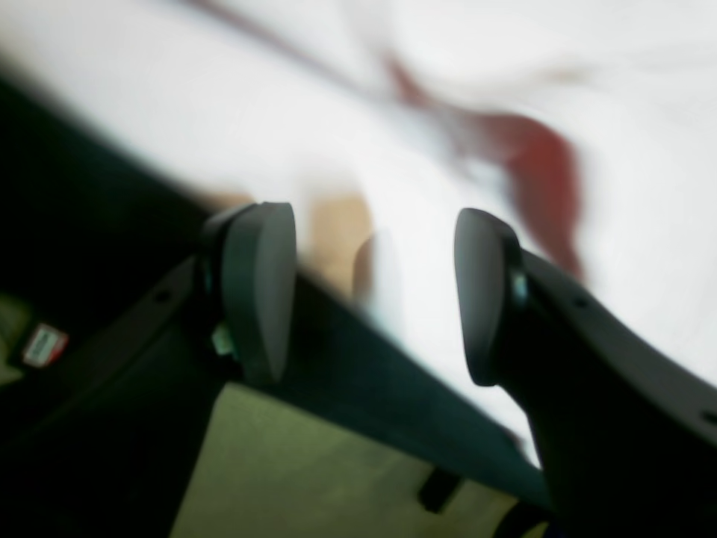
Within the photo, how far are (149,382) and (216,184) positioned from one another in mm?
95

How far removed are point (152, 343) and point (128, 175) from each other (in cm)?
9.6

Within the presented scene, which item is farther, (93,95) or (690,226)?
(690,226)

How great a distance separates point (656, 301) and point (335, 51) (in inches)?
7.93

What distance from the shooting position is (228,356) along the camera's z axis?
0.291ft

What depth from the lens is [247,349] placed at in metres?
0.086

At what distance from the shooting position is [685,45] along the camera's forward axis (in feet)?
0.576

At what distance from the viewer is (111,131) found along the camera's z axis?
138 mm

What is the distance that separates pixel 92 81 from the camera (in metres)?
0.134

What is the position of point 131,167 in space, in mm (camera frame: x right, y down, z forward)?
(-77, -35, 142)

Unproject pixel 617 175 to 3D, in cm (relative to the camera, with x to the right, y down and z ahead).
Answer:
(12.0, -4.3, 18.6)

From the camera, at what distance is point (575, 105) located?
0.562 feet

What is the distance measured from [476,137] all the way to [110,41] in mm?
133

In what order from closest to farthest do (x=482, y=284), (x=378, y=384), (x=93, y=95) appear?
(x=482, y=284), (x=93, y=95), (x=378, y=384)

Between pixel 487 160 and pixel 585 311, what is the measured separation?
109 millimetres

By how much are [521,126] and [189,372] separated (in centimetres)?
15.5

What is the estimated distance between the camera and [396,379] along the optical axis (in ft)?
0.614

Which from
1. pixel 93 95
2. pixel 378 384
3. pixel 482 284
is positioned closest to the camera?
pixel 482 284

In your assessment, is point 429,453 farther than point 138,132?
Yes

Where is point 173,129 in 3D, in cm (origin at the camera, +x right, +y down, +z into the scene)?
(-6.3, -4.8, 14.1)

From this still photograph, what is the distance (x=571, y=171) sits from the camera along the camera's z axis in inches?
7.06

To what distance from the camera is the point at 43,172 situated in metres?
0.136

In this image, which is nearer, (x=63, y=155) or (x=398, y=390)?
(x=63, y=155)
